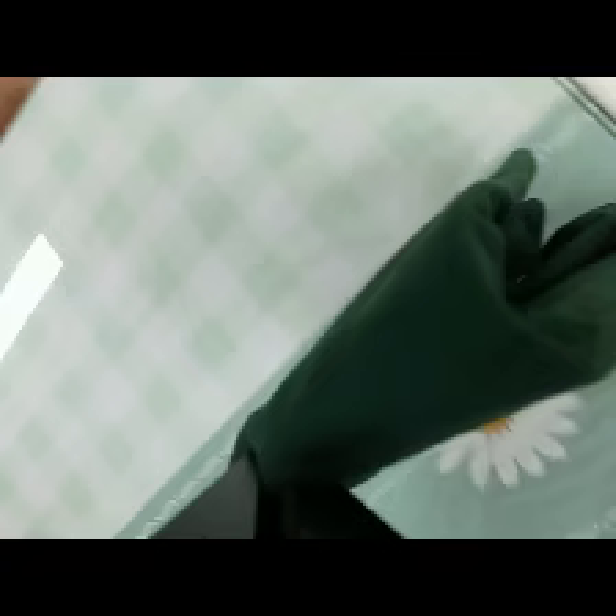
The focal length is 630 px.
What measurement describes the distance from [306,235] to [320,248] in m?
0.017

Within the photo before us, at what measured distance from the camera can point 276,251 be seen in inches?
21.26

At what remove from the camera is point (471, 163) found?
1.518 feet

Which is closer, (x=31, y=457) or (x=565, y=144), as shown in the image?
(x=565, y=144)

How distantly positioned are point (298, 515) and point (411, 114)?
1.316ft

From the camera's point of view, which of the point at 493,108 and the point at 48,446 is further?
the point at 48,446

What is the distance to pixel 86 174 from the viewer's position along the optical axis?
62.0cm

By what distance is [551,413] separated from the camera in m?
0.457

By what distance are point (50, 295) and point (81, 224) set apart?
0.084 metres

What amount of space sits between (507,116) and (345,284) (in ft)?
0.556

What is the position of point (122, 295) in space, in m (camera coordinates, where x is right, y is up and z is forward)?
(-0.141, 0.045, 0.613)

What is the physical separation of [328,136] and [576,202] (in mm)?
192

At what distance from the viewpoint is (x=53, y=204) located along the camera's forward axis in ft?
2.107

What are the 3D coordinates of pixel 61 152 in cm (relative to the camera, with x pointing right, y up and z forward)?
(-20.2, 18.7, 62.1)

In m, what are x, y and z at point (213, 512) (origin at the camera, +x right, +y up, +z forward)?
(-0.012, -0.039, 0.142)

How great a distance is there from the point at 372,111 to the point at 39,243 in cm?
36.6

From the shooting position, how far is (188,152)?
567 millimetres

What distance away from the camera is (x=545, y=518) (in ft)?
1.534

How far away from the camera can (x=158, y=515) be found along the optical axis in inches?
24.71

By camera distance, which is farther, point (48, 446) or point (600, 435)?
point (48, 446)

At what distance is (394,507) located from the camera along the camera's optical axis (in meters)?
0.520
